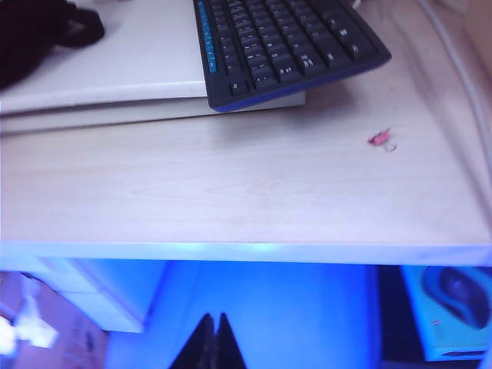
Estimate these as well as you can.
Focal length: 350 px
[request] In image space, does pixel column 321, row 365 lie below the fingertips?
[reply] Yes
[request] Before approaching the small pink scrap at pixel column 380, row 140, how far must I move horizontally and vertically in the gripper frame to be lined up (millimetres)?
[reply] Right by 117 mm; down by 45 mm
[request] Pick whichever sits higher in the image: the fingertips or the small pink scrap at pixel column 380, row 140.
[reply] The small pink scrap at pixel column 380, row 140
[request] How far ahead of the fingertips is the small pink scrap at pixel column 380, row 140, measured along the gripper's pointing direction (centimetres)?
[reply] ~21.7 cm
